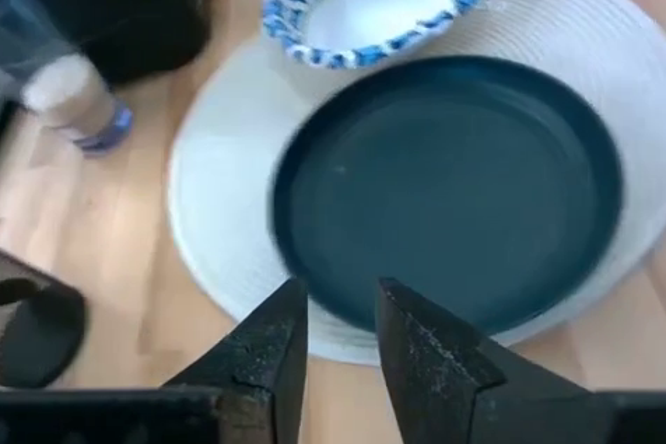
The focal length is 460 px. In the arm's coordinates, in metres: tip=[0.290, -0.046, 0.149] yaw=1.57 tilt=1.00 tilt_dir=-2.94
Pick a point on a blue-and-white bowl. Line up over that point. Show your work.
Blue-and-white bowl: at (350, 10)
Where the gripper would land: (412, 423)
Error right in the picture ≈ -0.005 m
Error up in the picture ≈ 0.343 m
Picture right, in the arm's axes = (cos(yaw), sin(yaw)) = (cos(1.57), sin(1.57)) = (0.001, 1.000)
Picture up, in the arm's axes = (-sin(yaw), cos(yaw)) = (-1.000, 0.001)
Move = error right * picture right + error up * picture up = -0.005 * (0.001, 1.000) + 0.343 * (-1.000, 0.001) = (-0.343, -0.005) m
Target = tip + move = (0.290, -0.046) + (-0.343, -0.005) = (-0.053, -0.051) m
Length of the move = sqrt((-0.343)^2 + (-0.005)^2) = 0.343 m
Lined up to begin with (within 0.02 m)? 0.343 >= 0.02, so no
